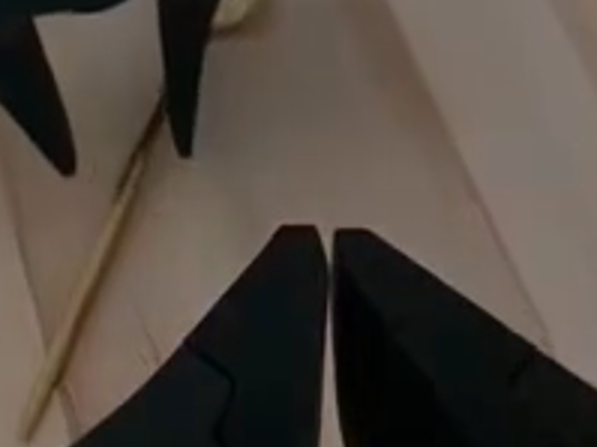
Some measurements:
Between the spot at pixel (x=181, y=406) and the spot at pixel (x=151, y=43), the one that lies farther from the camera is the spot at pixel (x=151, y=43).
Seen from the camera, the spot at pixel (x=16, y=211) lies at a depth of 12.3 inches.
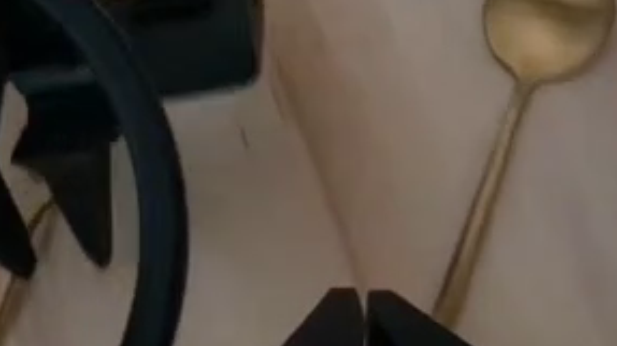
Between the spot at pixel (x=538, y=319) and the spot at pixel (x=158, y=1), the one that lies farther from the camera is the spot at pixel (x=538, y=319).
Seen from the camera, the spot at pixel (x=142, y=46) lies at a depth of 6.6 inches.
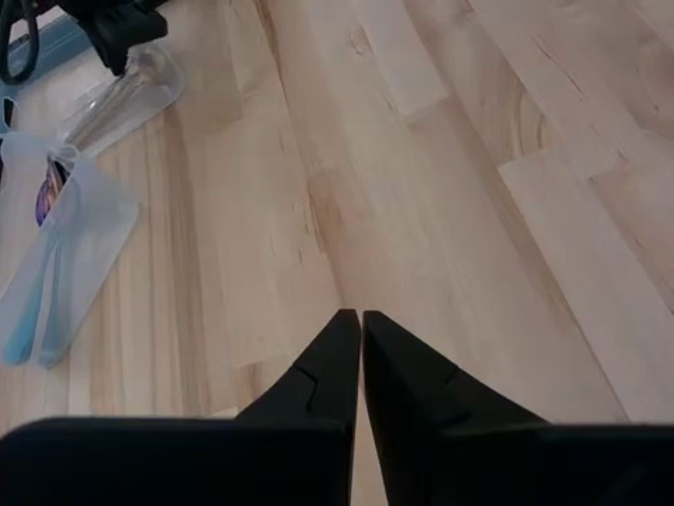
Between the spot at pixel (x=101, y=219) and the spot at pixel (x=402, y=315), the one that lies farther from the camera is the spot at pixel (x=101, y=219).
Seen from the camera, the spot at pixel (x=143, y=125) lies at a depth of 19.7 inches.
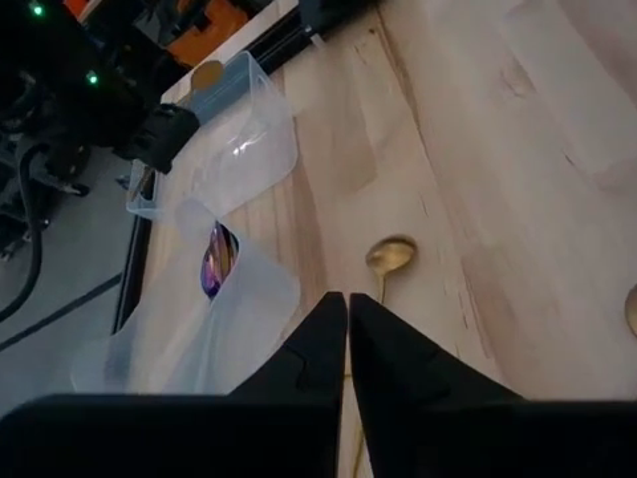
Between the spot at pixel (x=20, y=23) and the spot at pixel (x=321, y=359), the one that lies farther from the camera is the spot at pixel (x=20, y=23).
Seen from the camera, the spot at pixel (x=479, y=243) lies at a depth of 11.8 inches.
